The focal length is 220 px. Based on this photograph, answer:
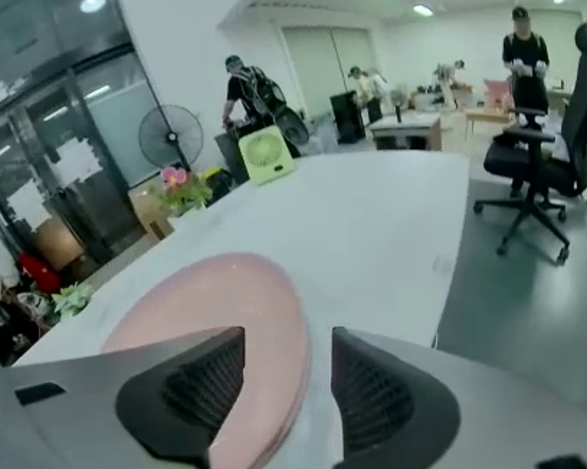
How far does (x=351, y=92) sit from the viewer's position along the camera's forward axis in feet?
13.82

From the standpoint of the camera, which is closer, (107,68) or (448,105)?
(107,68)

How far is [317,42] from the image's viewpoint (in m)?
3.86

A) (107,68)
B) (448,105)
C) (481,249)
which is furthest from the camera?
(448,105)

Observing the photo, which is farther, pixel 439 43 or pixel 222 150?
pixel 439 43

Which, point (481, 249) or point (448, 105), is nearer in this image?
point (481, 249)

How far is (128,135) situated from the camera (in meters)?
2.50

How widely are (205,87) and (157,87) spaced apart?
0.71 meters

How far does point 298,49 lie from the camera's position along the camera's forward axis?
3.63 m

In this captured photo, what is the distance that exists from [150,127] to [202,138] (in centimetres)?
77.9

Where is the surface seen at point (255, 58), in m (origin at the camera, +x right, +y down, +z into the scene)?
(-0.637, -3.015, 3.076)

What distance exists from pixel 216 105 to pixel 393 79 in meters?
5.98

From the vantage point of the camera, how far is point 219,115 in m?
3.04

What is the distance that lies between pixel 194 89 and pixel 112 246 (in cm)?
266.1

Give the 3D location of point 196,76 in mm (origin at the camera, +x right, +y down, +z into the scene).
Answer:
(-1428, -2323, 2620)

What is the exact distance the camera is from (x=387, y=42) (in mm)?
5075

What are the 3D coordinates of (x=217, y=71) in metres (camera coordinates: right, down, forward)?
(-1.162, -2.530, 2.786)

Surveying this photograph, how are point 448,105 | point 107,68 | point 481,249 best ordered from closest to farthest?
point 481,249, point 107,68, point 448,105

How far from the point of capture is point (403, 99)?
5636 millimetres

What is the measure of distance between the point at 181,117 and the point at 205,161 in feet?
2.44

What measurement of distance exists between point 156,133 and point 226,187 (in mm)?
1473

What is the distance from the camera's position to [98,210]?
2479 millimetres

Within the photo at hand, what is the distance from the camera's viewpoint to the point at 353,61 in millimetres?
4715
